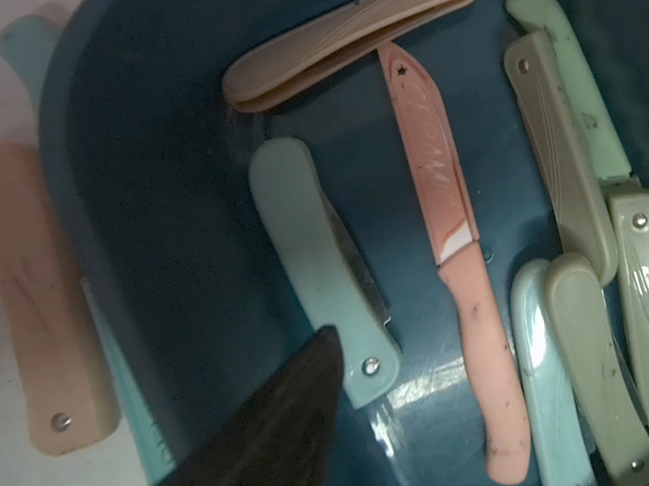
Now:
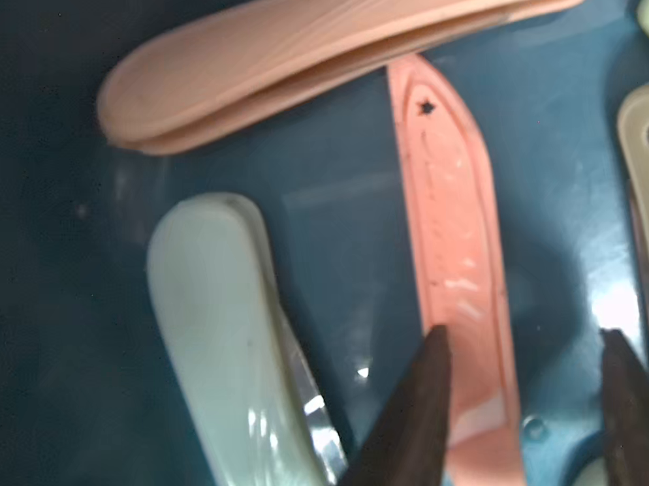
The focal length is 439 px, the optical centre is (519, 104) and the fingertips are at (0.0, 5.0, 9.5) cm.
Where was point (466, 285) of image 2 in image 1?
[438, 165]
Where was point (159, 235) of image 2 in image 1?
[256, 158]
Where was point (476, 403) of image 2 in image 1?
[453, 231]
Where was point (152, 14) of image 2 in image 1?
[242, 42]
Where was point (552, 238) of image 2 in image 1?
[478, 137]
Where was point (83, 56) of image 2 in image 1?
[208, 66]
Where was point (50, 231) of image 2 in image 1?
[195, 163]
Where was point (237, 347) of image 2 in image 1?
[307, 217]
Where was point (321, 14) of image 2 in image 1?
[338, 25]
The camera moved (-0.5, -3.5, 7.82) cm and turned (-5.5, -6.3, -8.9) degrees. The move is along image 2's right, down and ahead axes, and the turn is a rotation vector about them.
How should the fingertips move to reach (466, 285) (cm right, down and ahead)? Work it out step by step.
In image 1: (438, 165)
Lens distortion: small
Without the rotation = (438, 165) rotated by (5.5, 6.3, 8.9) degrees = (482, 113)
Shift in y = 113 - 285 = -172 px
Pixels from centre = 113 - 104 = 9 px
Depth = (focal length * move down - pixels from centre * move ahead) / shift = (439 * (-3.5) - 9 * 7.82) / (-172) = (-1536.5 - 70.38) / (-172) = -1606.88 / (-172) = 9.3 cm
Right of the camera ≈ -1.1 cm
Down from the camera ≈ 3.6 cm
Offset = (right, down, depth) - fingertips = (-1.1, 3.6, 9.3) - (0.0, 5.0, 9.5) = (-1.1, -1.4, -0.2) cm
If I closed now, would that point be between the fingertips? maybe
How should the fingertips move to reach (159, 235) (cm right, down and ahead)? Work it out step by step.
In image 1: (256, 158)
Lens distortion: small
Without the rotation = (256, 158) rotated by (5.5, 6.3, 8.9) degrees = (317, 79)
Shift in x = 317 - 159 = 158 px
Pixels from centre = 317 - 519 = -202 px
Depth = (focal length * move right - pixels from centre * move ahead) / shift = (439 * (-0.5) - (-202) * 7.82) / 158 = (-219.5 - (-1579.64)) / 158 = 1360.14 / 158 = 8.6 cm
Right of the camera ≈ -7.1 cm
Down from the camera ≈ 2.4 cm
Offset = (right, down, depth) - fingertips = (-7.1, 2.4, 8.6) - (0.0, 5.0, 9.5) = (-7.1, -2.6, -0.9) cm
If I closed now, would that point be between the fingertips? no
